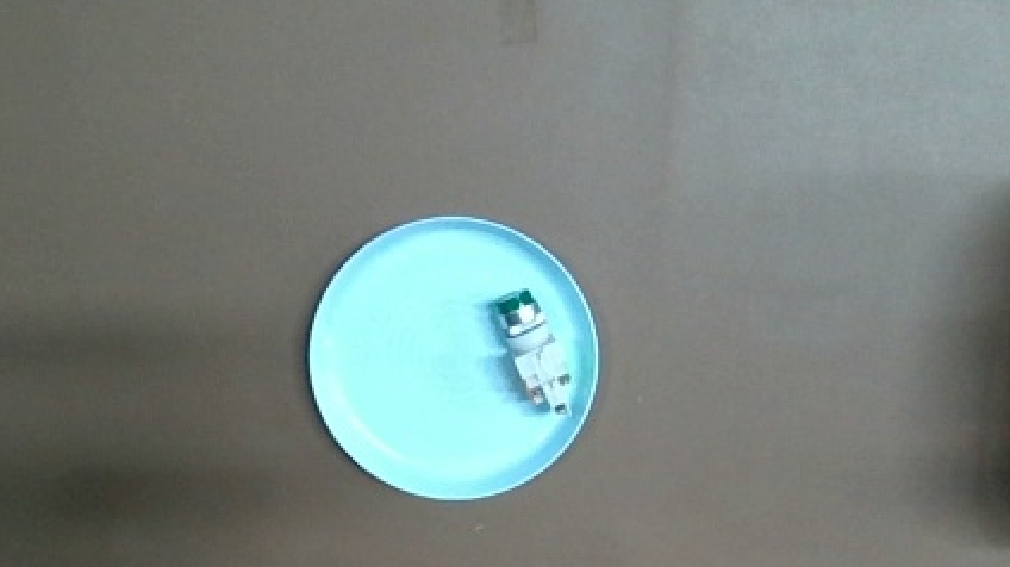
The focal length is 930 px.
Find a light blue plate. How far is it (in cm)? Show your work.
Position in the image: (425, 403)
Edges: (310, 358), (596, 358)
Size in pixels = 596 - 310 = 286 px
Actual size: about 18.4 cm
Depth = focal length * actual size / size in pixels = 930 * 18.4 / 286 = 59.8 cm
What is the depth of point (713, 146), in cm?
57.4
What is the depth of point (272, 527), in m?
0.633
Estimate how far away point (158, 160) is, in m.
0.573
